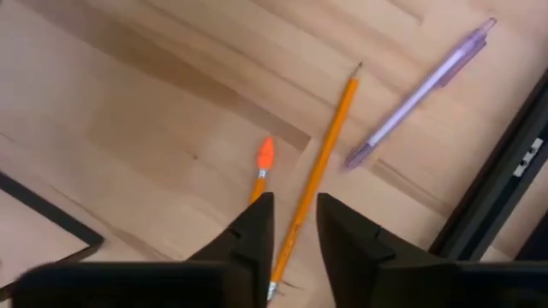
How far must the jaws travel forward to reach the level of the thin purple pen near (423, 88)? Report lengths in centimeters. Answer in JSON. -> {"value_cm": 11.1}
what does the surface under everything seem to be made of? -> it looks like it's made of wood.
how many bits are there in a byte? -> eight bits
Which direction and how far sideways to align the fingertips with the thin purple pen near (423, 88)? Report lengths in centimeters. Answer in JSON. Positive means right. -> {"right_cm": 10.1}
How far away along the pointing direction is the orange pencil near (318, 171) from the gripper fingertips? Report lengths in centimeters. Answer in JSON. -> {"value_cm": 9.4}
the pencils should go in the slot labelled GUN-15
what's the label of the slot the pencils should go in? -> the slot's label is GUN-15.
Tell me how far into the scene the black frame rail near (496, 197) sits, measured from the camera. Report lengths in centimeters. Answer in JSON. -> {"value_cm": 18.8}
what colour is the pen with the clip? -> the pen is light purple.
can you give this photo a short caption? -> pencils and a pen below a gripper
